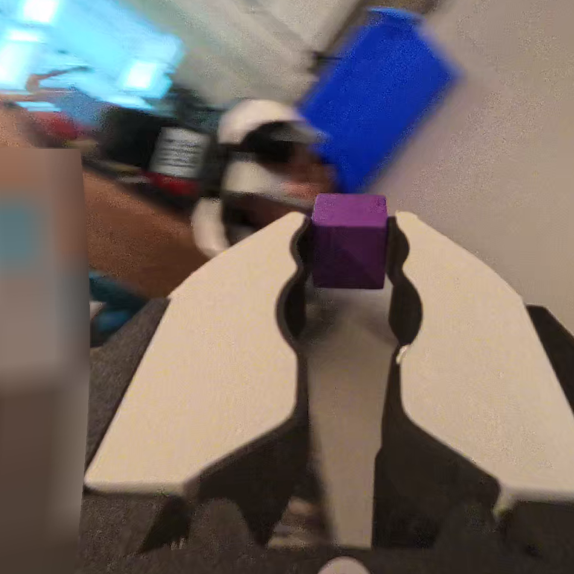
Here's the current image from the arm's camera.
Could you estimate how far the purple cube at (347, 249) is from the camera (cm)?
12.7 centimeters
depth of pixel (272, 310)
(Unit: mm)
94 millimeters
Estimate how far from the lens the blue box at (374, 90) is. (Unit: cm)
61.0 centimeters
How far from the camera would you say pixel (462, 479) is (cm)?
6.5 centimeters
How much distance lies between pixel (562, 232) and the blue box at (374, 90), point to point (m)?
0.348 meters
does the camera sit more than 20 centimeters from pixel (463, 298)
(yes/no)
No
